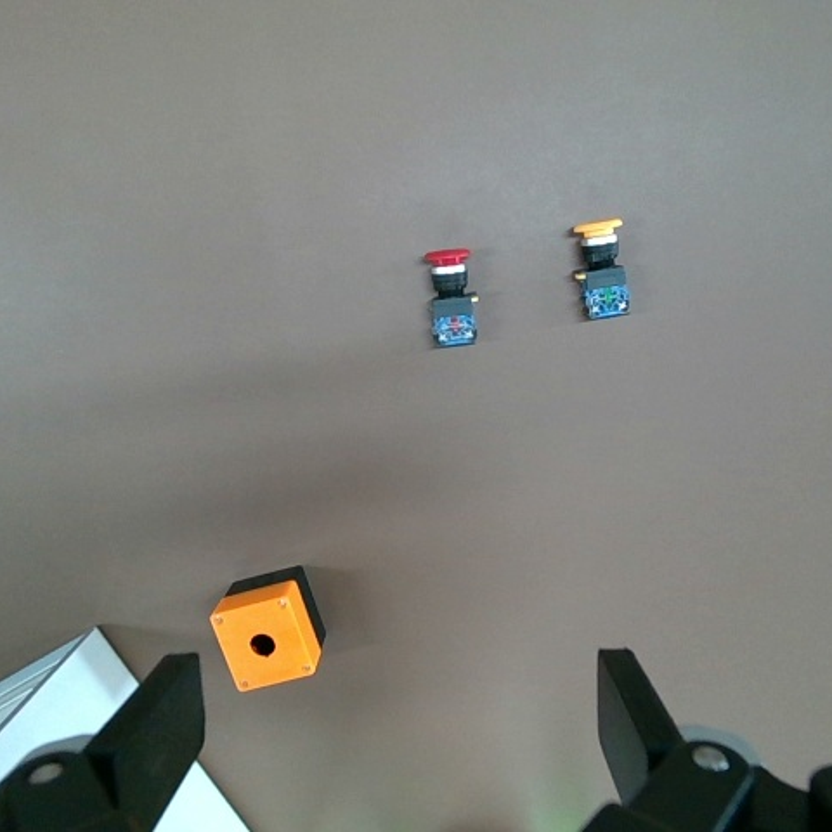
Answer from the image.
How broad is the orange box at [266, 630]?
Approx. 85 mm

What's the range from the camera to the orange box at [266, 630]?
Approx. 574 mm

